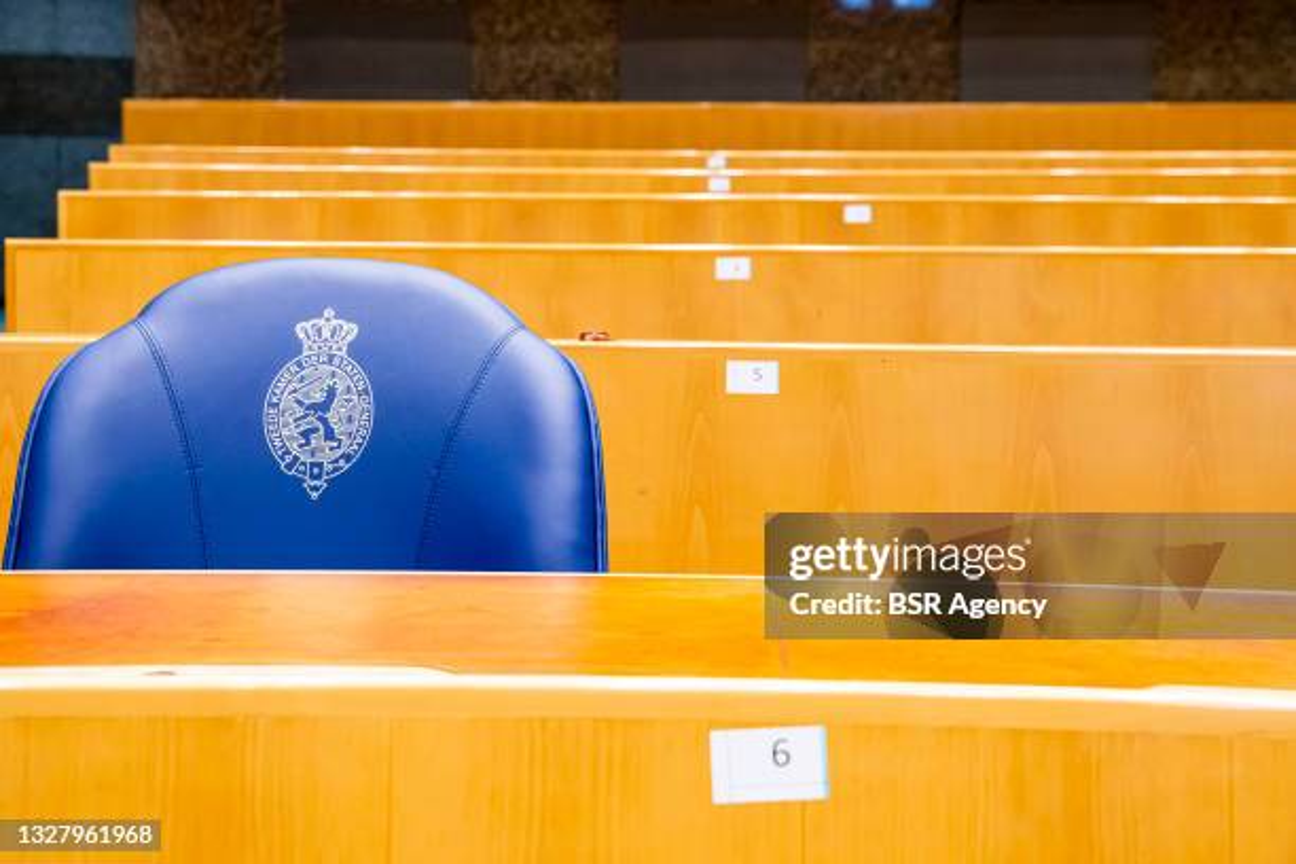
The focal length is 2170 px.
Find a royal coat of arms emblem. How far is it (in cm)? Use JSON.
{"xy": [318, 405], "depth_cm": 171.8}
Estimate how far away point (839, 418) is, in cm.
232.4
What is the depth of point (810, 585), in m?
1.342
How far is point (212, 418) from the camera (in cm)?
171.1
